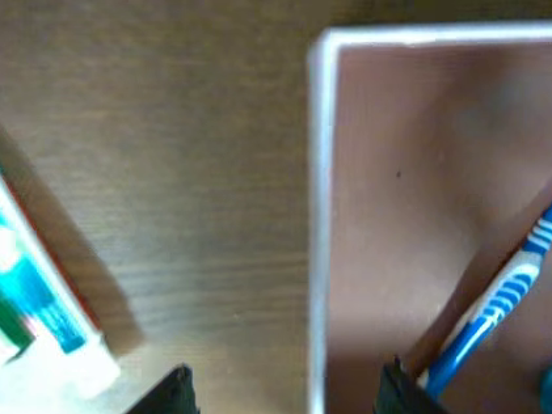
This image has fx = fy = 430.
Measured from the fingertips, the toothbrush handle at pixel (508, 288) is 13.1 cm away.
